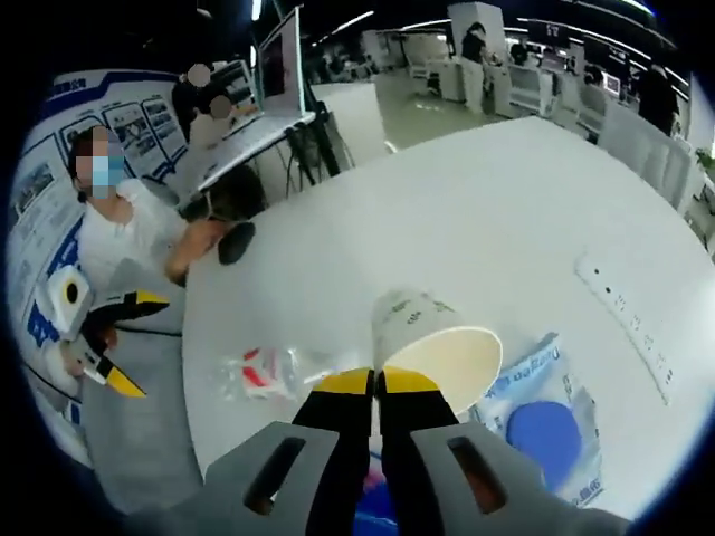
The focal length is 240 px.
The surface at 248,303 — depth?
Close to 31.5 centimetres.

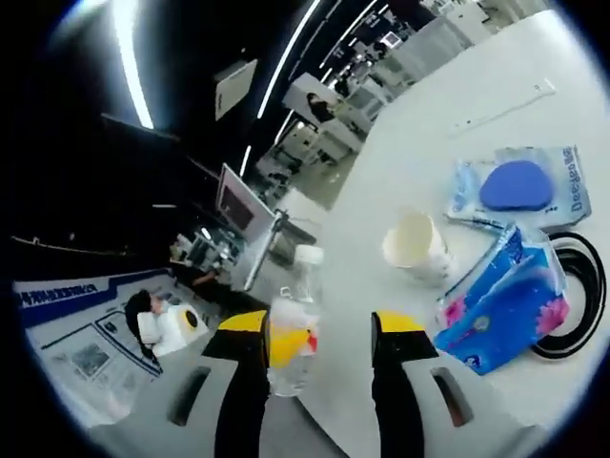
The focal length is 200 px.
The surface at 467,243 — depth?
Close to 20.4 centimetres.

